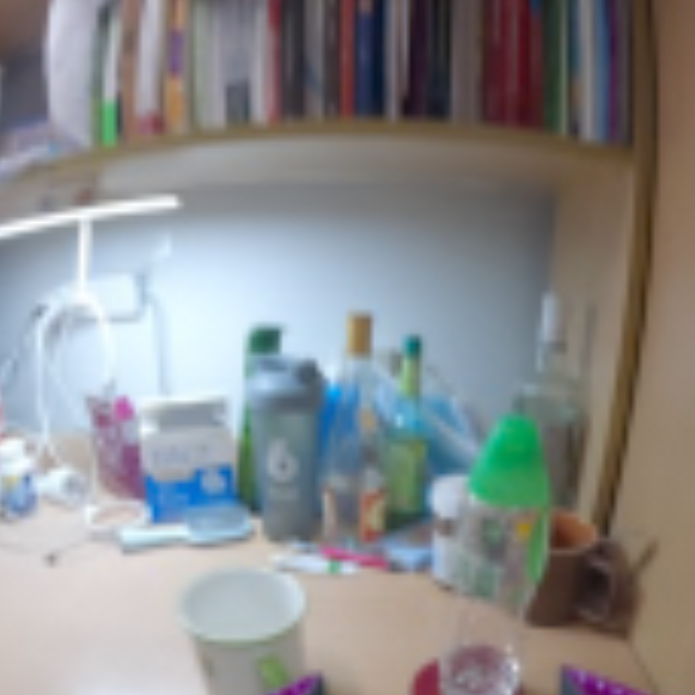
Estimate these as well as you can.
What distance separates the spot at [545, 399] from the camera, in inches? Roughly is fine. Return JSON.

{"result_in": 22}

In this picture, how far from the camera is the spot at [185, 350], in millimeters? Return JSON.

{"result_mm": 885}

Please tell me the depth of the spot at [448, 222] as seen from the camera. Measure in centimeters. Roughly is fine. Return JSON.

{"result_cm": 83}

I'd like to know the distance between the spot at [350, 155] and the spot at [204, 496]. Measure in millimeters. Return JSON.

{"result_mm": 452}

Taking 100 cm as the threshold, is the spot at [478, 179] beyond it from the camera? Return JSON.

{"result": false}

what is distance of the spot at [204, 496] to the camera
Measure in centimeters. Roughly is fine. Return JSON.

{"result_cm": 67}

